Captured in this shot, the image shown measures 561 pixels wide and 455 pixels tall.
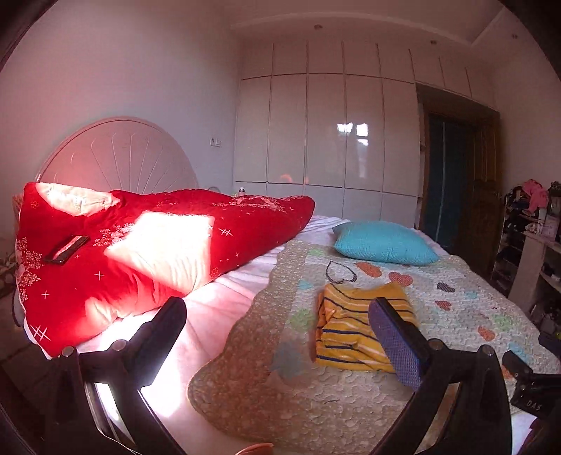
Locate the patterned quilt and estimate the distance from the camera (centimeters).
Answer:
[280,395], 25.4 centimeters

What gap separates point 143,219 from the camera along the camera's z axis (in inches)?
24.87

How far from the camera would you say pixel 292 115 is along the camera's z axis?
2.13 metres

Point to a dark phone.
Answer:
(66,249)

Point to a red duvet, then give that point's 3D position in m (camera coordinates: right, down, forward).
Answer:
[140,252], at (-0.322, 0.042, 0.429)

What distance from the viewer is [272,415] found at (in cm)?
21.4

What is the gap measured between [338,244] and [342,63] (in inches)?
90.93

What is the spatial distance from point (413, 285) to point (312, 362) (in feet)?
1.51

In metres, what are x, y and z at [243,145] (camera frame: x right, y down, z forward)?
(-0.400, -1.047, 2.367)

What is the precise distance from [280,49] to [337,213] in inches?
86.17

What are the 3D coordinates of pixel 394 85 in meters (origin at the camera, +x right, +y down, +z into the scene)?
(1.297, -1.665, 1.713)

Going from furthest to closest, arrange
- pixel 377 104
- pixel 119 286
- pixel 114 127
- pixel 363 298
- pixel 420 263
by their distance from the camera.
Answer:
pixel 377 104 → pixel 114 127 → pixel 420 263 → pixel 363 298 → pixel 119 286

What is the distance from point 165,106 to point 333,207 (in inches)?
74.72

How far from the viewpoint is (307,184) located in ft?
7.50

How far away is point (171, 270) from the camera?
454mm

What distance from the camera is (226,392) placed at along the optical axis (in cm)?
24.6

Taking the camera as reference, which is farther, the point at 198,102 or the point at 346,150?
the point at 346,150

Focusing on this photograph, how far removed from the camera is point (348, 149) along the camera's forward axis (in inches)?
81.13

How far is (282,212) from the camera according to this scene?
3.174ft

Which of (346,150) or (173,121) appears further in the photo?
(346,150)
